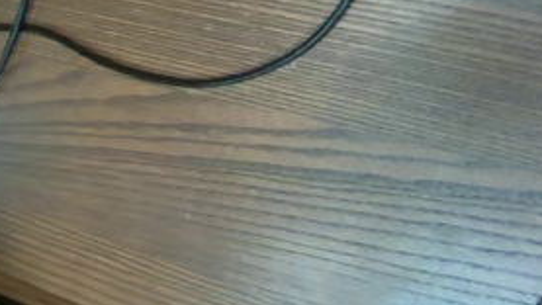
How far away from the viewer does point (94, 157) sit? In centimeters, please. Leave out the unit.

43

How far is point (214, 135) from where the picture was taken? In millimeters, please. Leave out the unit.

390

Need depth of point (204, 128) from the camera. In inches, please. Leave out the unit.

15

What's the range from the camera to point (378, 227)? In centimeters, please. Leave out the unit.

37

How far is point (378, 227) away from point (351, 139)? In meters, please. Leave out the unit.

0.05

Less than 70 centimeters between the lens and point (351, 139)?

yes

